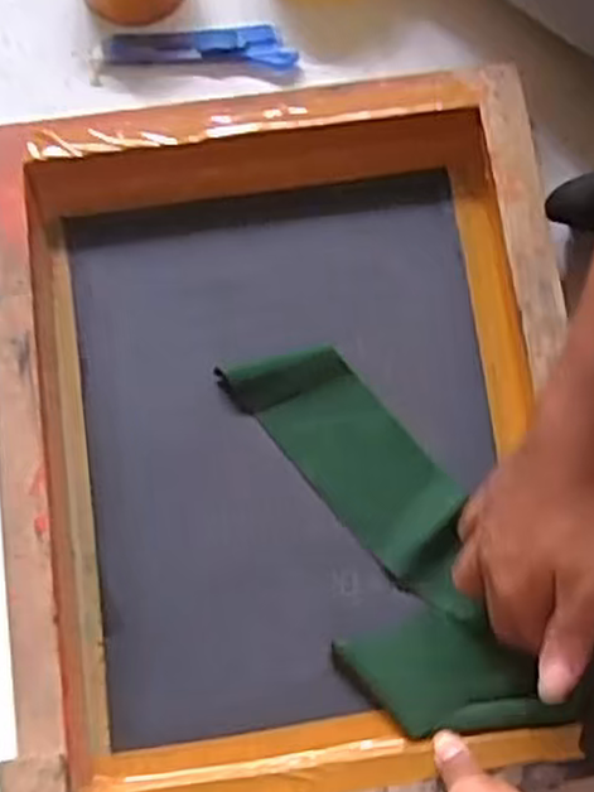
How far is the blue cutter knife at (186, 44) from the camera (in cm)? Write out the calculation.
Edges: (100, 47), (295, 51)
True size parallel to the image plane ≈ 14.1 cm
Size in pixels = √((295 - 100)² + (51 - 47)²) = 195 px
Focal length ≈ 890 px
Depth = focal length × true size / size in pixels = 890 × 14.1 / 195 = 64.4 cm
